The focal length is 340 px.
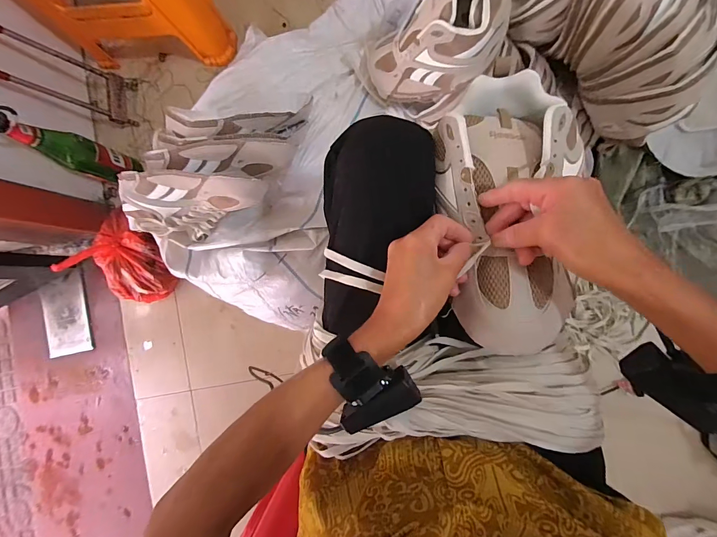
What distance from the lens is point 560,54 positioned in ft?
1.746

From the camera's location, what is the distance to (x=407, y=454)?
0.326 metres

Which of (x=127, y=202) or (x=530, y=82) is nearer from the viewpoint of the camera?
(x=530, y=82)

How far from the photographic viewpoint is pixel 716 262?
54.3 cm

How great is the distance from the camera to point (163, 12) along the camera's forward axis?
0.648 m

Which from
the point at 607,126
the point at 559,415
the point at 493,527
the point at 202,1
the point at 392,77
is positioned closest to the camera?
the point at 493,527

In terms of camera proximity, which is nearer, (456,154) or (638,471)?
(456,154)

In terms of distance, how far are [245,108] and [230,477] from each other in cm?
62.7

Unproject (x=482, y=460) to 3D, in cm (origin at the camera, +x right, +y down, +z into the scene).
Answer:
(11.1, 17.2, 30.5)

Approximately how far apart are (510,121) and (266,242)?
0.444 meters

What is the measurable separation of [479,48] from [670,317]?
0.442 metres

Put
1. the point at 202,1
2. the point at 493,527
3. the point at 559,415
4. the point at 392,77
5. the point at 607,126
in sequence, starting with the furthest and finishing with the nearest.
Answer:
the point at 202,1 > the point at 392,77 > the point at 607,126 > the point at 559,415 > the point at 493,527

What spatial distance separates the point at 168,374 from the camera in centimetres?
78.3

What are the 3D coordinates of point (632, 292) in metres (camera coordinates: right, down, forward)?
(0.183, 0.016, 0.228)

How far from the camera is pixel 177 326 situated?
780 millimetres

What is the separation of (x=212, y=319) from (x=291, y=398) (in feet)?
1.911

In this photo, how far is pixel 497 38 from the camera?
0.496m

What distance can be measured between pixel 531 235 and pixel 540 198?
2.8 centimetres

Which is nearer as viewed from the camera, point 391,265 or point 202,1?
point 391,265

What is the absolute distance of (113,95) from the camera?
2.497ft

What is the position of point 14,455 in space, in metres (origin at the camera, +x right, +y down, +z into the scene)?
(-0.818, 0.446, 0.812)

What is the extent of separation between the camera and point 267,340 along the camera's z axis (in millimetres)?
771

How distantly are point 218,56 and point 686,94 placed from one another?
83.8cm
